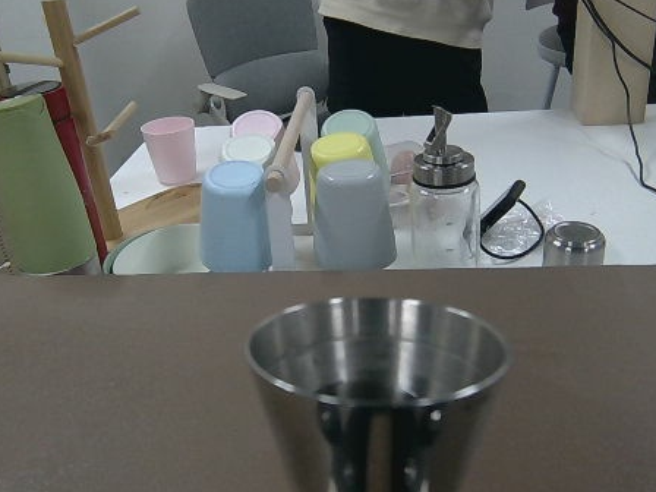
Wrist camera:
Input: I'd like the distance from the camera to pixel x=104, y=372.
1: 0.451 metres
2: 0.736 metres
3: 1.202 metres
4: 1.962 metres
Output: 1
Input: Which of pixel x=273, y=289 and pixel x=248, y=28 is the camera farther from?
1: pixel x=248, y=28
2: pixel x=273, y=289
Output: 1
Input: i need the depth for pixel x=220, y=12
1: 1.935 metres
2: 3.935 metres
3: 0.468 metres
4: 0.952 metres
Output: 1
